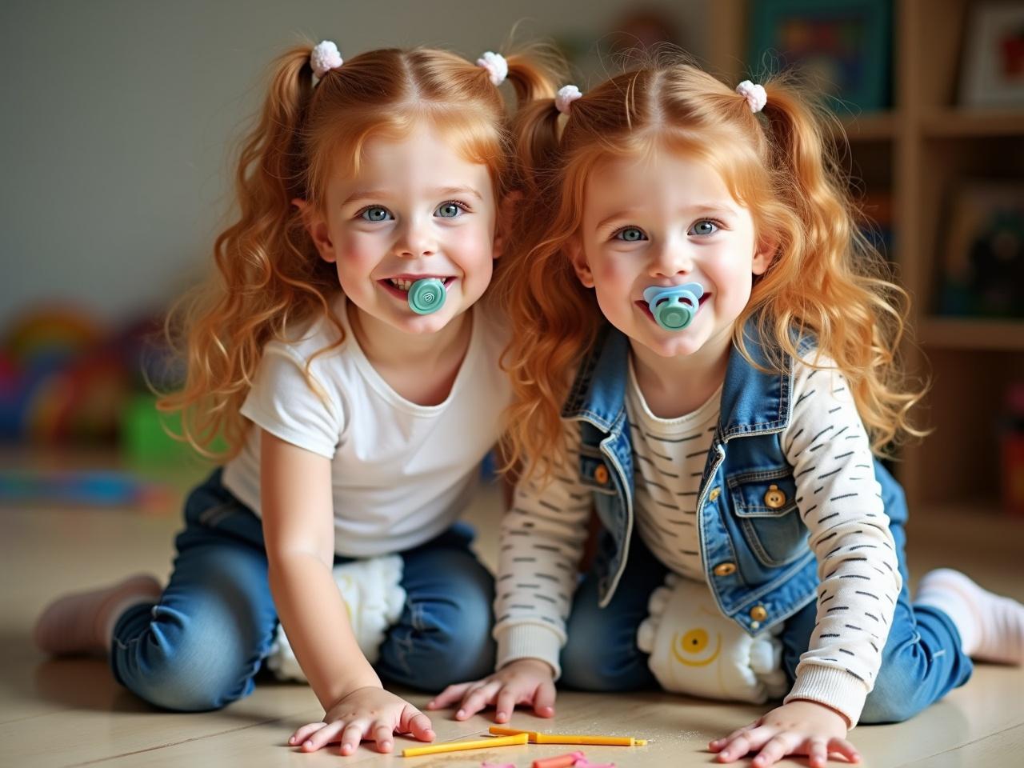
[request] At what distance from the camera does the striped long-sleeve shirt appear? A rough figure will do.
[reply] Approximately 1.4 m.
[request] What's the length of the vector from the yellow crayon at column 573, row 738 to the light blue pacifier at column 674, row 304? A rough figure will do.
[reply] Approximately 0.3 m.
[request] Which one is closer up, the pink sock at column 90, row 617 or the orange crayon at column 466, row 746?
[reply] The orange crayon.
